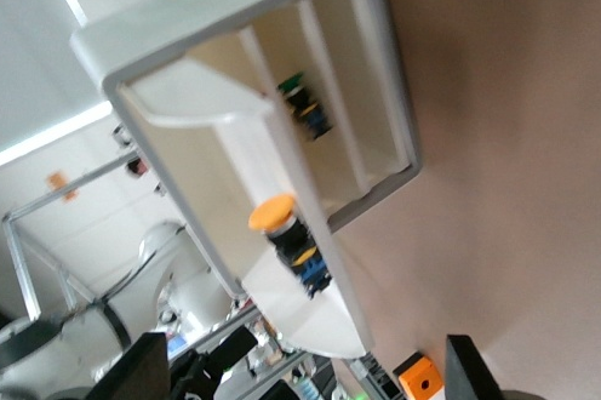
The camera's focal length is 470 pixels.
Along the approach vector, what's the offset from the TCP to the open drawer seen at 309,316? In millimetres, please. A rough figure will do. approximately 349 mm
